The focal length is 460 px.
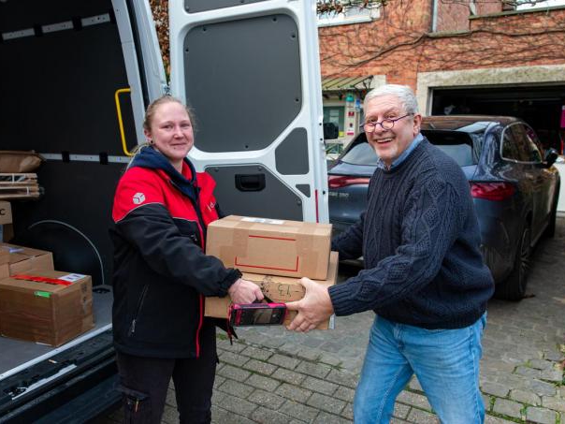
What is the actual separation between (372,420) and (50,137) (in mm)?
2956

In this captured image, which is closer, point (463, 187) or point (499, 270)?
point (463, 187)

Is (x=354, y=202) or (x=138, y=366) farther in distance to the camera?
(x=354, y=202)

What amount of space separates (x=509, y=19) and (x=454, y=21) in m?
2.28

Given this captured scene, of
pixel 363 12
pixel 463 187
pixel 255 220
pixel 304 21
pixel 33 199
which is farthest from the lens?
pixel 363 12

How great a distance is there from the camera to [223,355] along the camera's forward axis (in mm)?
3549

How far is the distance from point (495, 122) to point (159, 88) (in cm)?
361

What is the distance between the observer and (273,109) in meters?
2.75

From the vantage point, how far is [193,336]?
179 cm

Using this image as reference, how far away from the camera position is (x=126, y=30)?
2.52 m

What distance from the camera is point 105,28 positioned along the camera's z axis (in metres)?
2.87

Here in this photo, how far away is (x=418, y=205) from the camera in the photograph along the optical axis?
1.60 m

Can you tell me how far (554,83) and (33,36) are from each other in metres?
9.98

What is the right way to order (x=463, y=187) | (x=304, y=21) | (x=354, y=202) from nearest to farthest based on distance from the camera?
(x=463, y=187) → (x=304, y=21) → (x=354, y=202)

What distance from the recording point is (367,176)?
4441mm

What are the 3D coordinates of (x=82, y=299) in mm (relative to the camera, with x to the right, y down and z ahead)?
(-1143, 503, 2619)

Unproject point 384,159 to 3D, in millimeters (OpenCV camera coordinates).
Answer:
(404, -206, 1803)

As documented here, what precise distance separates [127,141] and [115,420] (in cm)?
169

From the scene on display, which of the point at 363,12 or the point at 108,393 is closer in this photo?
the point at 108,393

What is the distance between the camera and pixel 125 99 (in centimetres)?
286

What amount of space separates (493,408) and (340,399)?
941 mm

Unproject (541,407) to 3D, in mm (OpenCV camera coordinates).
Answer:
(1614, 1220, 2855)

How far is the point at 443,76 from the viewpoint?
10.5 metres
